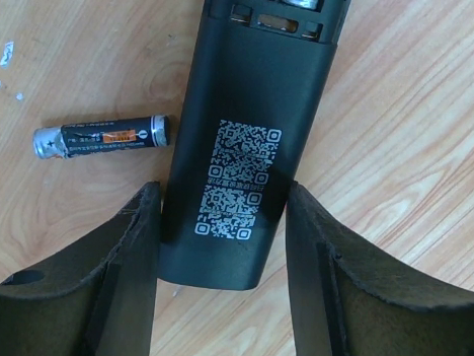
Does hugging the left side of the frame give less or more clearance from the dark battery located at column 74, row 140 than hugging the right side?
less
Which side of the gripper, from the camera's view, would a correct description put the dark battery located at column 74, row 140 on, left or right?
left
